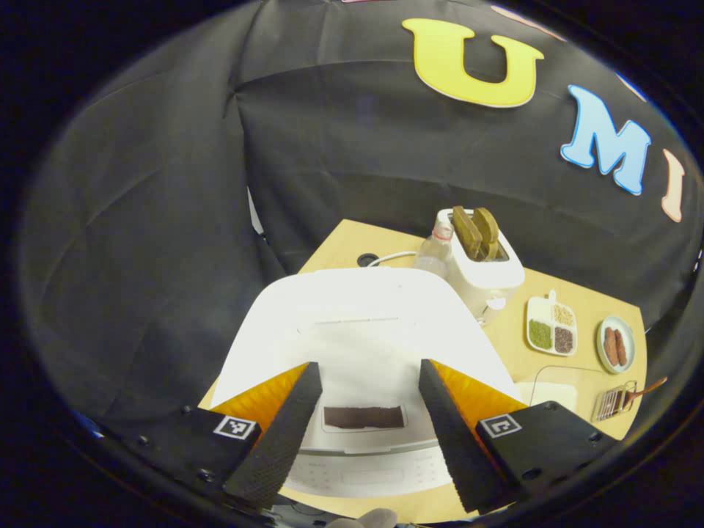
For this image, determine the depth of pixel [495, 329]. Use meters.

0.426 meters

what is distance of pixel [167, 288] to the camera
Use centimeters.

54.9 centimeters

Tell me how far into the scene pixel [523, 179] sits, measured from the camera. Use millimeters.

444 millimeters

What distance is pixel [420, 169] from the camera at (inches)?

21.2 inches

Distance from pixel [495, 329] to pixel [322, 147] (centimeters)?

67.9 centimeters

